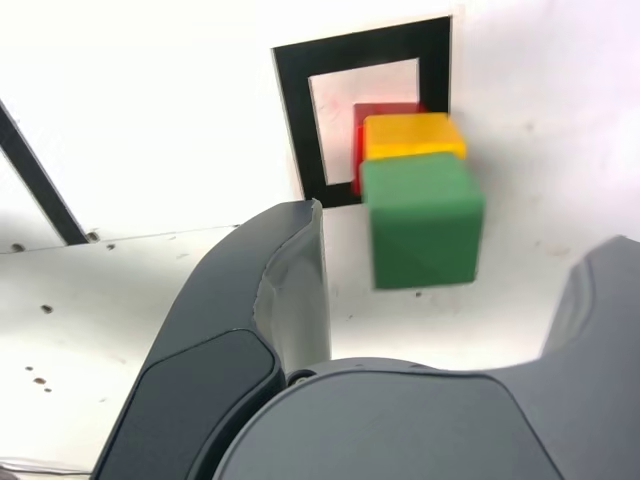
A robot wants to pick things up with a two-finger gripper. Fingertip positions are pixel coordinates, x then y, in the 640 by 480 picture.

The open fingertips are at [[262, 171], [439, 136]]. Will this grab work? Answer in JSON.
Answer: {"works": false, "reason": "slips"}

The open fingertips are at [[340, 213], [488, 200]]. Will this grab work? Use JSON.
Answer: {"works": true}

